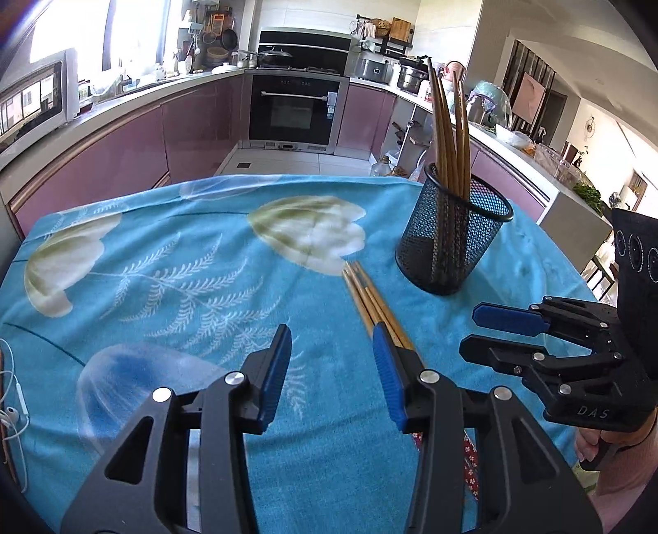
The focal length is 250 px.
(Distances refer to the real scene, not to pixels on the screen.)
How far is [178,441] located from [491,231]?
231mm

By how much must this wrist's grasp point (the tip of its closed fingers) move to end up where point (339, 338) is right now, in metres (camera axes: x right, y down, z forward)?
(0.007, 0.019, 0.050)

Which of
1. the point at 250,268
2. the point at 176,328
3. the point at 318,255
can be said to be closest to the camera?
the point at 176,328

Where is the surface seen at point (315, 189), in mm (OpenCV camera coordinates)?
(-20, -95, 306)

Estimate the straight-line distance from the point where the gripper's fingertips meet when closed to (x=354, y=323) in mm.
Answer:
64

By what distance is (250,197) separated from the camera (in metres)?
0.274

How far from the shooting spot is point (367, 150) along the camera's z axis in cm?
228.5

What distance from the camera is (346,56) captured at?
6.150ft

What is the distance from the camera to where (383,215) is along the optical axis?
0.303 meters

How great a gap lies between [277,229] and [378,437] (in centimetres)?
20.6

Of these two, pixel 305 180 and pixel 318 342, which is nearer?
pixel 318 342

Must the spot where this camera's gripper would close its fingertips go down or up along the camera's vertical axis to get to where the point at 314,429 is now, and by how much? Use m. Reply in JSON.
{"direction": "down", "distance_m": 0.065}

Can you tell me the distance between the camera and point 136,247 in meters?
0.196

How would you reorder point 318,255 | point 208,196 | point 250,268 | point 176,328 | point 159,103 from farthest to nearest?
1. point 159,103
2. point 208,196
3. point 318,255
4. point 250,268
5. point 176,328

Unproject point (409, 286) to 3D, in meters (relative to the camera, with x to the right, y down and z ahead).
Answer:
(0.073, 0.020, 0.229)

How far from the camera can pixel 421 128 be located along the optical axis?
141.5 cm

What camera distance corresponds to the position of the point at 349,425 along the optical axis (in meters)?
0.135

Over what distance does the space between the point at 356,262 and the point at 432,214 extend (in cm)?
8.4

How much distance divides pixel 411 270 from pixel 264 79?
2.256 m

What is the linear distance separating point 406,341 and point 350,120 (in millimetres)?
2318

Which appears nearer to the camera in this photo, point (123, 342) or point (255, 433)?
point (255, 433)

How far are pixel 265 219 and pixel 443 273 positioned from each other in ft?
0.602

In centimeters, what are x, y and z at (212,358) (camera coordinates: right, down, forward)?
(-8.0, 6.3, 14.9)

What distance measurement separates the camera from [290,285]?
0.206 m

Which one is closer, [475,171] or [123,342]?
[123,342]

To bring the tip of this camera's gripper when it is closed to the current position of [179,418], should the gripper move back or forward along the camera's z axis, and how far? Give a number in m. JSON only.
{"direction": "back", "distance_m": 0.070}

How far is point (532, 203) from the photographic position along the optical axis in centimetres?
57.1
